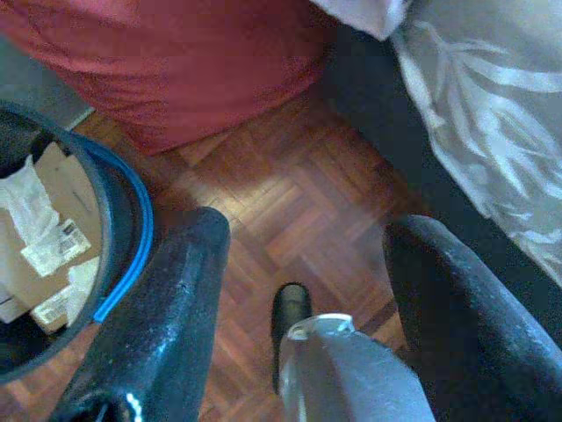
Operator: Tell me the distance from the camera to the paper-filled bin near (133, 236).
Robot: Looks like 41.0 cm.
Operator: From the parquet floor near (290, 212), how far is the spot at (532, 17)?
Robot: That's roughly 44.5 cm.
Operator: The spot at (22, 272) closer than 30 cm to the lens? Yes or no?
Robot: No.
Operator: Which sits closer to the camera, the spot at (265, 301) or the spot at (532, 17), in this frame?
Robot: Going with the spot at (532, 17).
